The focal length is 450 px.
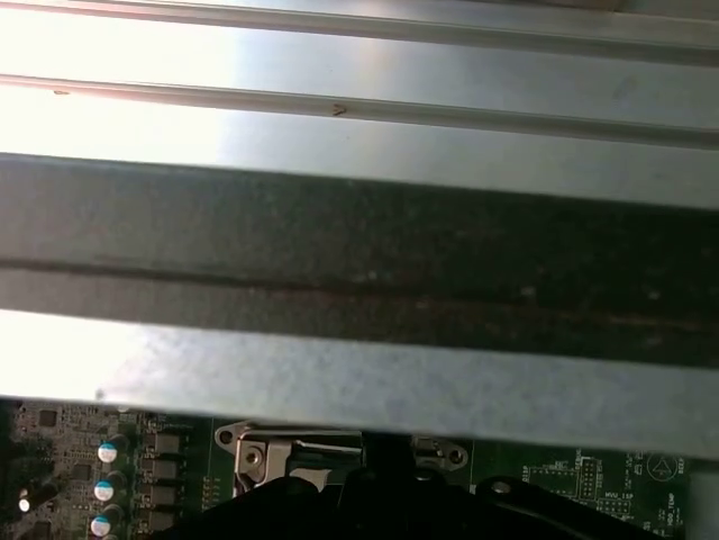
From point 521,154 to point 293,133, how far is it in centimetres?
10.7

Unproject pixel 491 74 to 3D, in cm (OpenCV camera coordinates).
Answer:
(6.3, -9.4, 20.8)

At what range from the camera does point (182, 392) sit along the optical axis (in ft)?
0.111

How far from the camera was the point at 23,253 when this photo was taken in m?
0.033

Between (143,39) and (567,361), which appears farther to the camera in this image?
(143,39)

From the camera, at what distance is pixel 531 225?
0.032 m

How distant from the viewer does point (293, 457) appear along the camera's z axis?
17.6 cm

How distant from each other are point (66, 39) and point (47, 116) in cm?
3.8

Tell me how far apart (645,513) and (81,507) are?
231 mm

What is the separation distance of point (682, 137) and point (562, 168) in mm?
59

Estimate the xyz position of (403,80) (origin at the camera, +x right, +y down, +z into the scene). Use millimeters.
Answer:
(22, -91, 209)

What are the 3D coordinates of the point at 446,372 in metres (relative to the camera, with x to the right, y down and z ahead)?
(0.007, 0.007, 0.034)

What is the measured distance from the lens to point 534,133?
0.207 m

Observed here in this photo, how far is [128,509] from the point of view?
0.593 feet

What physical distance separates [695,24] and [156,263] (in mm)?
275

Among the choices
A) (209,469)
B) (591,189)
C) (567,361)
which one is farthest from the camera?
(591,189)

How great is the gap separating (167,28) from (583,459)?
268mm

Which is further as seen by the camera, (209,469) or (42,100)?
(42,100)

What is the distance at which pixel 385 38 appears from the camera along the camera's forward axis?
8.27 inches

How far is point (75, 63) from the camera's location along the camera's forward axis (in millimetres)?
210

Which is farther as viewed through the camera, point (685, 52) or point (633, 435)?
point (685, 52)

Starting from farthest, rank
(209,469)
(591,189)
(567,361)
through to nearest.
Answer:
(591,189)
(209,469)
(567,361)

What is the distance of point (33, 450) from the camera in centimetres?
18.2
